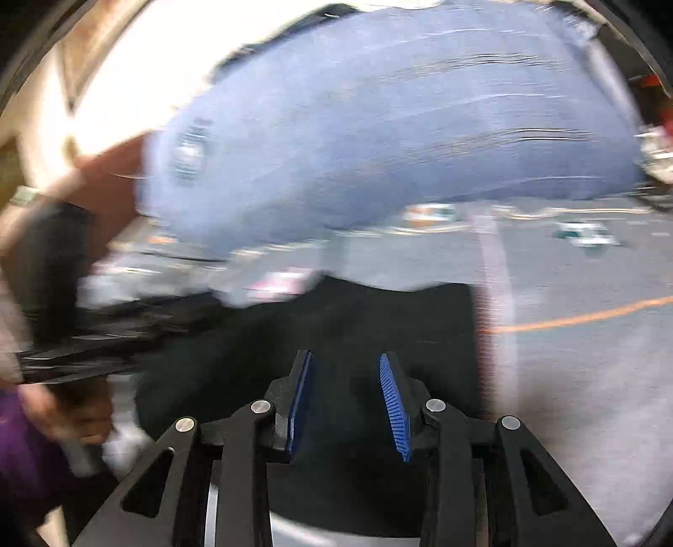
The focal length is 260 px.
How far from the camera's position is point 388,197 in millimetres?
421

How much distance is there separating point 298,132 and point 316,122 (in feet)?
0.12

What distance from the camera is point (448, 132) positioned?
13.29 inches

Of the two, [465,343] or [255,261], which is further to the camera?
[255,261]

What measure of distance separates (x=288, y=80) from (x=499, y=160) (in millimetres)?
408

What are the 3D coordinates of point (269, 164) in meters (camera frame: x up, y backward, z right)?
(0.242, -0.443, -0.140)

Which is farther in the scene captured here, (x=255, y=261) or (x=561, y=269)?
(x=255, y=261)

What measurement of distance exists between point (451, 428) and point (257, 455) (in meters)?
0.06

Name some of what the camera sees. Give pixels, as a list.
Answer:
- pants (378, 320)

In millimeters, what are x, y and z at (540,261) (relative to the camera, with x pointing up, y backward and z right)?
(27, -191, 186)

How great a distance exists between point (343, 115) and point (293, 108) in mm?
102

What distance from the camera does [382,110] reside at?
35.5 centimetres

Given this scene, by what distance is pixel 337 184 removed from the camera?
1.409ft

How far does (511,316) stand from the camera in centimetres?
16.4

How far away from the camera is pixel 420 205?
1.274 feet

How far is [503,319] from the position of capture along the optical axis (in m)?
0.17

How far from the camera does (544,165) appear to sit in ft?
0.99

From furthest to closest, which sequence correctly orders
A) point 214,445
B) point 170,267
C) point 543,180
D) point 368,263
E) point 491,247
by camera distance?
point 170,267 → point 543,180 → point 368,263 → point 491,247 → point 214,445
